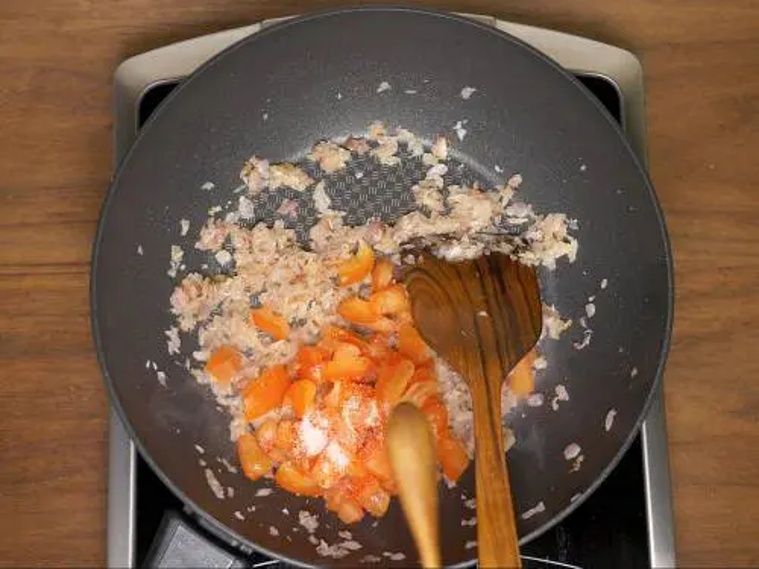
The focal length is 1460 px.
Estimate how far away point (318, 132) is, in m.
0.795
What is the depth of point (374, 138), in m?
0.798
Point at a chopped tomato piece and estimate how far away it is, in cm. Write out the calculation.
Position in the image: (266, 392)
Opposite edges: (245, 416), (286, 369)
Size in pixels = sqrt((286 - 245)**2 + (416 - 369)**2) = 62 px
Physical size ~ 3.2 cm
Depth = focal length * physical size / size in pixels = 1460 * 3.2 / 62 = 75.4 cm
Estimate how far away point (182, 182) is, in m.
0.760
